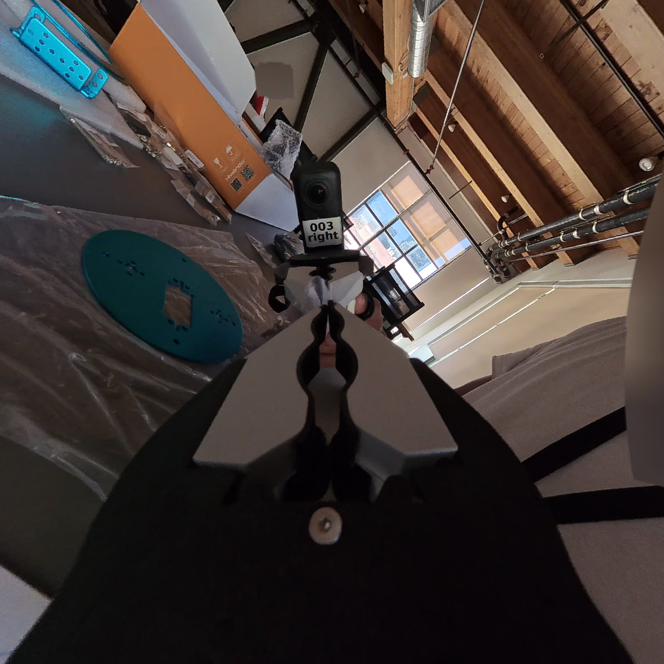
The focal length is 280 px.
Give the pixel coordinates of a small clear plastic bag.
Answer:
(316, 291)

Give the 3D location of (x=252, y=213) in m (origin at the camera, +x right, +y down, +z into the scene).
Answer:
(-0.144, -0.215, 0.506)

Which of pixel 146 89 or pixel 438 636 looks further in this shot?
pixel 146 89

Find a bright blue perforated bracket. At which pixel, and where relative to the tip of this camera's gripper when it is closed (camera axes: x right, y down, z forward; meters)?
(57, 54), offset (-0.242, -0.231, 0.094)

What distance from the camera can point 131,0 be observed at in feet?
7.330

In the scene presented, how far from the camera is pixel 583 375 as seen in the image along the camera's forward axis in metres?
0.245

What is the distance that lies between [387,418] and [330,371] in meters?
0.301

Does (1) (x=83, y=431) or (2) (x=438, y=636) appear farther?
(1) (x=83, y=431)

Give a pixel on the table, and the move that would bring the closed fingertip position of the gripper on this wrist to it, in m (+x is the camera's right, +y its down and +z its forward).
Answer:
(43, 172), offset (-0.184, -0.087, 0.025)

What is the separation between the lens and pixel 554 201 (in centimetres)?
397.7

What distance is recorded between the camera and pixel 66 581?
0.046m

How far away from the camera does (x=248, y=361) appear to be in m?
0.094

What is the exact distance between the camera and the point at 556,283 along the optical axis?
12.808 feet

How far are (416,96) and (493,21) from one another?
219.6cm

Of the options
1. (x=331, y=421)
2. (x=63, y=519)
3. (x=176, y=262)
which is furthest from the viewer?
(x=331, y=421)

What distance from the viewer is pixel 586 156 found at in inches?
114.17

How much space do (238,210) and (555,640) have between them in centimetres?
51.7

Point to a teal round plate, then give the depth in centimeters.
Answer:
(158,294), 19.4 centimeters

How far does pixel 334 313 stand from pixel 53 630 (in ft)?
0.348

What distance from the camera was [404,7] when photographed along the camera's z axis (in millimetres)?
3280

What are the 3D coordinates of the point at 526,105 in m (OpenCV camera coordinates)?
(2.099, -2.441, 3.000)
